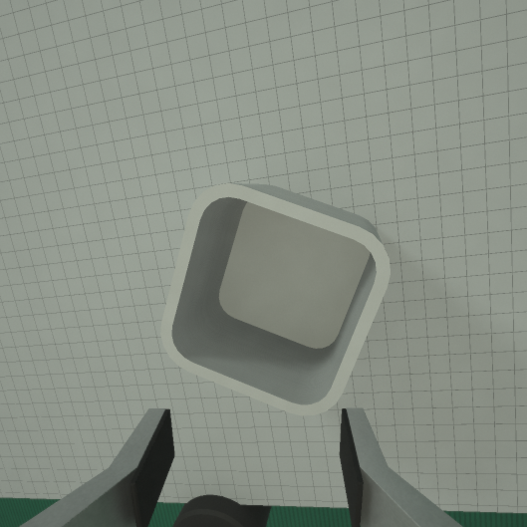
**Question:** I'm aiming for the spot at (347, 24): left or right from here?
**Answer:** Right

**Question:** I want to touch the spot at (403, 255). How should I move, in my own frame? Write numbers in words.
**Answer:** One hundred one millimetres to the right / fourteen millimetres up / one hundred seventy-five millimetres forward

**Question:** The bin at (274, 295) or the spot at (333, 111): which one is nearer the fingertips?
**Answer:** The bin

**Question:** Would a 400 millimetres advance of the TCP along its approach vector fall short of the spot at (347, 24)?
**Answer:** Nope

